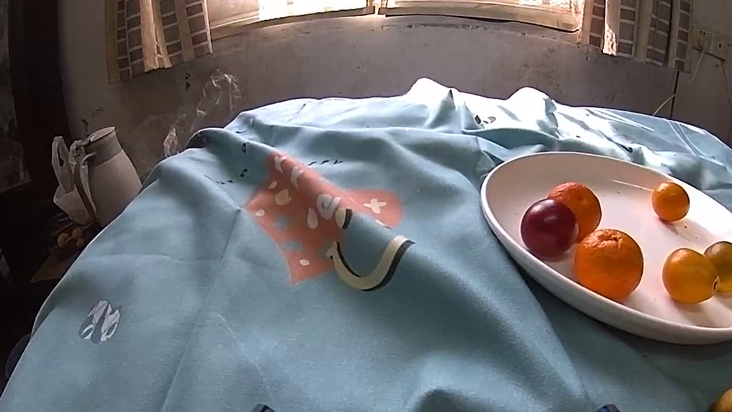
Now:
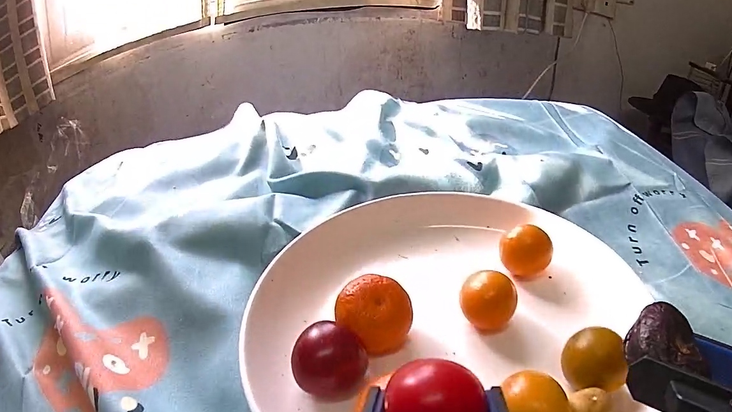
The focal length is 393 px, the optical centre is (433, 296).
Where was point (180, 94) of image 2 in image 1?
[336, 71]
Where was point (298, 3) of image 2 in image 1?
[453, 9]
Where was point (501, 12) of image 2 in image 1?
[633, 42]
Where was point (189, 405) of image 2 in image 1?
[426, 244]
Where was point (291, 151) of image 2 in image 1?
[475, 117]
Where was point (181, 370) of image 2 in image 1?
[415, 223]
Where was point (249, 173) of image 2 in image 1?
[439, 127]
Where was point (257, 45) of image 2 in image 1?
[412, 40]
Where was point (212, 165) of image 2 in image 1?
[401, 117]
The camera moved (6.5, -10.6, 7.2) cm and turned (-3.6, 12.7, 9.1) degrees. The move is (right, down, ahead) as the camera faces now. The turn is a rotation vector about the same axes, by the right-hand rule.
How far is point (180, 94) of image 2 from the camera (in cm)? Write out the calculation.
Same point in image 1: (336, 71)
Lens distortion: too large to triangulate
Depth by eye: about 71.3 cm
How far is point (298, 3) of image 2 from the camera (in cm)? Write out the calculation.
Same point in image 1: (453, 9)
Lens distortion: too large to triangulate
Depth by eye: about 66.7 cm
